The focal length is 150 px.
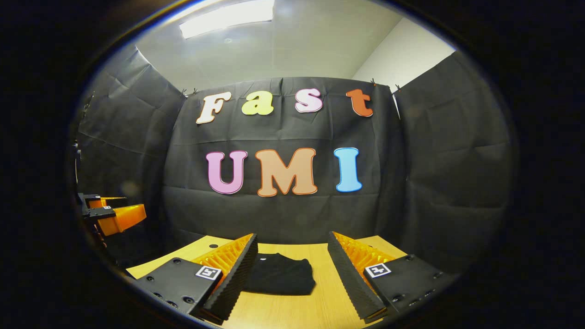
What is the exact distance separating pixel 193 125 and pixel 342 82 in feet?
4.17

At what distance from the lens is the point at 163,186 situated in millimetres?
878

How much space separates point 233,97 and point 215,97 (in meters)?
0.19

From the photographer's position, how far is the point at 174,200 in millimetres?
856

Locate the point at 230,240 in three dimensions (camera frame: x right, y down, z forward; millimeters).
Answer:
(-399, 546, 799)

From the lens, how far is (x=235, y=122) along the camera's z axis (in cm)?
97.6

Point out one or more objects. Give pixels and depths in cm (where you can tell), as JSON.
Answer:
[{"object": "garment", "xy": [282, 276], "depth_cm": 44.1}, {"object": "desk", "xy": [292, 313]}]

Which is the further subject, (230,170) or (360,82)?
(360,82)

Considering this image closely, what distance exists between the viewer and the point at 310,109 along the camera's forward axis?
98.9 centimetres

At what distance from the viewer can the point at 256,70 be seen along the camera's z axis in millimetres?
2035

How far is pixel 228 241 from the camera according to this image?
779mm

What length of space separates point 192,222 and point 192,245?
0.24 metres

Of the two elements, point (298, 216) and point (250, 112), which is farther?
point (250, 112)

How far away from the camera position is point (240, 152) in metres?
0.92

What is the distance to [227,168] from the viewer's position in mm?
899

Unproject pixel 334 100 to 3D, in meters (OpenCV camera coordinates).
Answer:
(0.304, -0.535, 0.993)

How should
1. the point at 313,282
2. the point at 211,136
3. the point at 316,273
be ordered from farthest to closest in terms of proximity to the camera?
the point at 211,136
the point at 316,273
the point at 313,282

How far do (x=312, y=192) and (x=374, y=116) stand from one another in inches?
30.65
